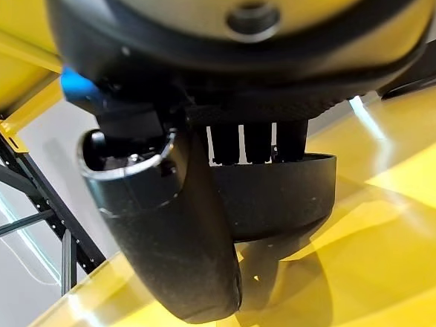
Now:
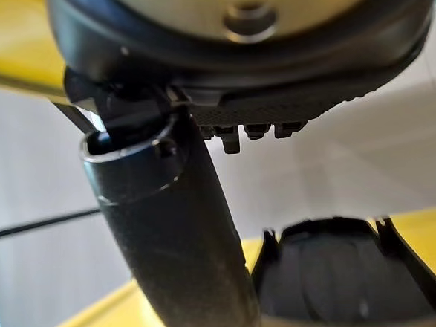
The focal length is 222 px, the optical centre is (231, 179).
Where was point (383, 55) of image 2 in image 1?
on the gripper
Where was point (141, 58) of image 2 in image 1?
on the gripper
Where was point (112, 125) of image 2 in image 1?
on the gripper
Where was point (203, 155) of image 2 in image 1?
on the gripper
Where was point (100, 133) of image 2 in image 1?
on the gripper
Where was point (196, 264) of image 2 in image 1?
on the gripper
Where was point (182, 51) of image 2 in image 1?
on the gripper
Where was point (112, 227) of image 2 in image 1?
on the gripper
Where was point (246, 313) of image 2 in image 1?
on the gripper
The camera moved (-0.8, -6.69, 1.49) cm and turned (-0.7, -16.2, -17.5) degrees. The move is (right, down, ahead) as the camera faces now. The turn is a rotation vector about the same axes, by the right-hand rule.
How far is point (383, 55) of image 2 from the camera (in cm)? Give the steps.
Same point in image 1: it moves with the camera, so can't triangulate
Estimated depth ≈ 5.3 cm
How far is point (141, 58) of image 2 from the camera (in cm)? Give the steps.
Same point in image 1: it moves with the camera, so can't triangulate
Estimated depth ≈ 5.1 cm
